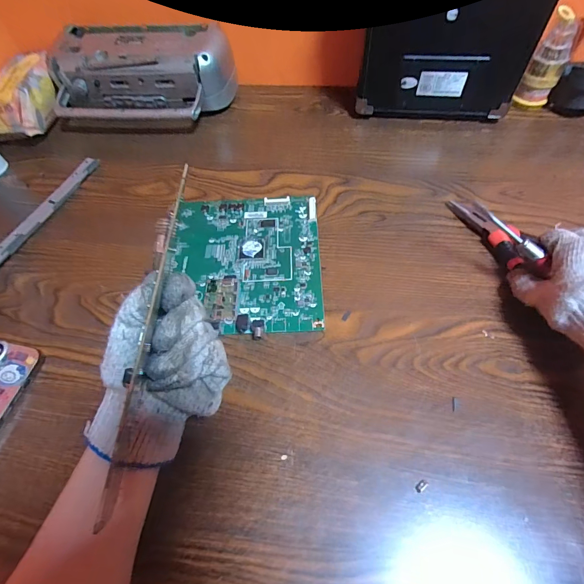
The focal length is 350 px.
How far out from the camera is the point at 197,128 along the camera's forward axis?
0.526 metres

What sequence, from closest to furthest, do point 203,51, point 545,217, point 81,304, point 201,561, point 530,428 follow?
point 201,561, point 530,428, point 81,304, point 545,217, point 203,51

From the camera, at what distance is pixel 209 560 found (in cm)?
25.6

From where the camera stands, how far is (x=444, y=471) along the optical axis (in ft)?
0.904

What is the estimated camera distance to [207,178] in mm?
470

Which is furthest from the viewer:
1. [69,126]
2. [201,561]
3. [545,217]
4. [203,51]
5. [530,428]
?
[69,126]

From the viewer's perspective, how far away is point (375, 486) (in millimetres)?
274

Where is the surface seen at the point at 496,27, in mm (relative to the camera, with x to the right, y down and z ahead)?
(242, -313, 410)

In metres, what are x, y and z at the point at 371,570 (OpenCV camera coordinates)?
(0.057, 0.200, 0.249)

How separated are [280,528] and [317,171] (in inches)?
15.92

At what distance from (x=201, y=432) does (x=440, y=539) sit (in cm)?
20.3

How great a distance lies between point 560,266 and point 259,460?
0.304 m

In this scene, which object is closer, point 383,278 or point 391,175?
point 383,278

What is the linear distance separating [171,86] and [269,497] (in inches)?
20.49

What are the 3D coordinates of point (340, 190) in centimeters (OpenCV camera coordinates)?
(6.3, -13.2, 44.9)

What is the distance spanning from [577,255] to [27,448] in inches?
20.27

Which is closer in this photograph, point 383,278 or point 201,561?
point 201,561

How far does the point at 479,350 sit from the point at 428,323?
0.051 meters

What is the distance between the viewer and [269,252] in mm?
397

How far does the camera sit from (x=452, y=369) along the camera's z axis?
0.319 metres

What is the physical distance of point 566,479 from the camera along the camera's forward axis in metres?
0.268

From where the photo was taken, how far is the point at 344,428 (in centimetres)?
29.9
